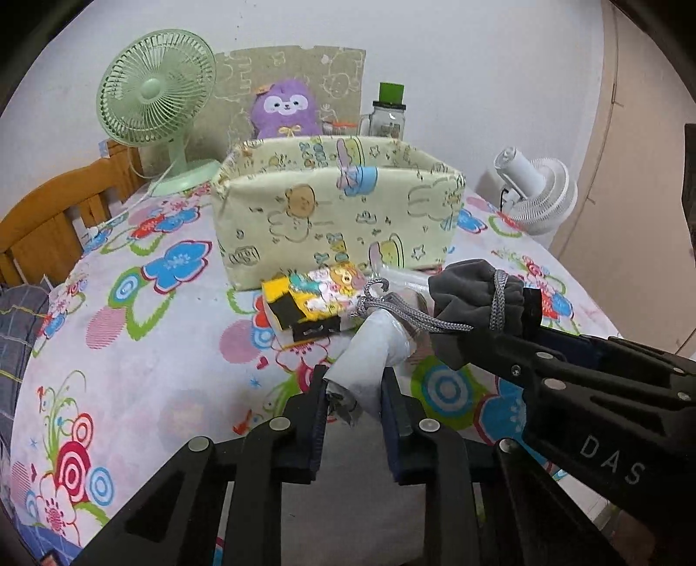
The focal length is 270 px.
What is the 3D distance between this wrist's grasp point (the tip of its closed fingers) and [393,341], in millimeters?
27

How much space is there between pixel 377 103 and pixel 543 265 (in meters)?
0.443

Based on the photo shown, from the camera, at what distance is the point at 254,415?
14.5 centimetres

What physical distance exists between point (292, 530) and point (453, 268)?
167 millimetres

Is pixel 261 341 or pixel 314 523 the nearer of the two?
pixel 314 523

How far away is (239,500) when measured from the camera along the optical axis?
46mm

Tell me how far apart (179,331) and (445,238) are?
9.44 inches

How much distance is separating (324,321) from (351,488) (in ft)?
0.346

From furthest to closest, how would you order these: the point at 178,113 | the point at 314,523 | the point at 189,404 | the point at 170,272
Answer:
the point at 178,113 > the point at 170,272 > the point at 189,404 > the point at 314,523

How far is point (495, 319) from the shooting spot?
116 millimetres

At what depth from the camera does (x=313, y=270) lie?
21.3 centimetres

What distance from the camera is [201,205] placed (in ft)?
1.119

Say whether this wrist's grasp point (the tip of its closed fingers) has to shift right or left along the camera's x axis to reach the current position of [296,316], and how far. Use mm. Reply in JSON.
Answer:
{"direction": "left", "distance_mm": 35}

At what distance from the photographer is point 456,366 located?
13.1 cm

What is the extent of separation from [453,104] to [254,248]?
742mm

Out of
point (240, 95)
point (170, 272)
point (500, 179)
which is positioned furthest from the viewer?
point (500, 179)

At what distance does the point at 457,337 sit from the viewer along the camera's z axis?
0.409ft

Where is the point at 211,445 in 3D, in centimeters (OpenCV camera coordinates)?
(-4.3, 4.3, 6.5)

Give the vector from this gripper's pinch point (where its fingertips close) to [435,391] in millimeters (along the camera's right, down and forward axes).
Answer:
(56, 23, 34)

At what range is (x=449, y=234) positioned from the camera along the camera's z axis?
0.223 meters

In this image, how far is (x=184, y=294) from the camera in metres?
0.208

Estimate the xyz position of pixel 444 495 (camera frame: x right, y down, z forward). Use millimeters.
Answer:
(22, 46, 49)

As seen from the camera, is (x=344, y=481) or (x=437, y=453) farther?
(x=344, y=481)

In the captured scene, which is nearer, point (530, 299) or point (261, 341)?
point (530, 299)

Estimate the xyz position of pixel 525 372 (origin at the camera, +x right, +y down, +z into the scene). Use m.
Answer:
(0.065, 0.025, 0.082)

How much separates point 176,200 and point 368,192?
375 millimetres

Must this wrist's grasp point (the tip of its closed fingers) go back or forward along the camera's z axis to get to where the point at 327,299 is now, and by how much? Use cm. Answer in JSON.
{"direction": "forward", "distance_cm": 5.4}
